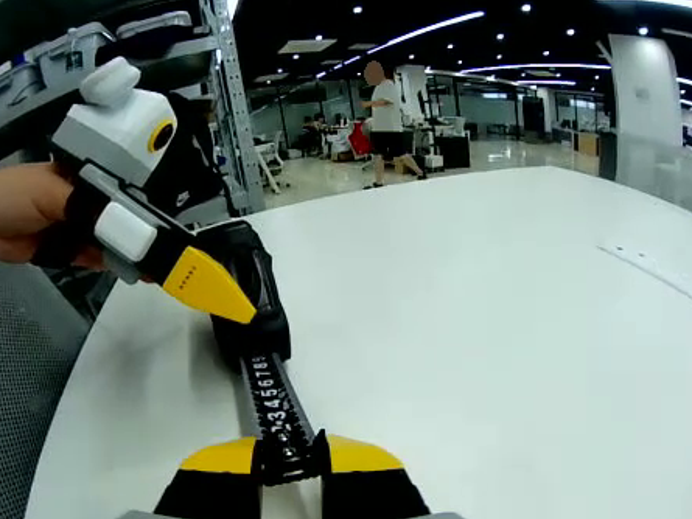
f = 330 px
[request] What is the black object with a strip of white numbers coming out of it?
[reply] A tape measure
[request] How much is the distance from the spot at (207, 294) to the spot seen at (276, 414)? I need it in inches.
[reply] 2.9 in.
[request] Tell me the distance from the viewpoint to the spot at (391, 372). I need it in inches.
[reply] 7.7 in.
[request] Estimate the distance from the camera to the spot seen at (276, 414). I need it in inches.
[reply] 4.8 in.
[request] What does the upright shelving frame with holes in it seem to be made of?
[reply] Metal
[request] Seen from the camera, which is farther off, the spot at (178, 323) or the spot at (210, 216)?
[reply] The spot at (210, 216).
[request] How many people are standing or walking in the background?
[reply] One
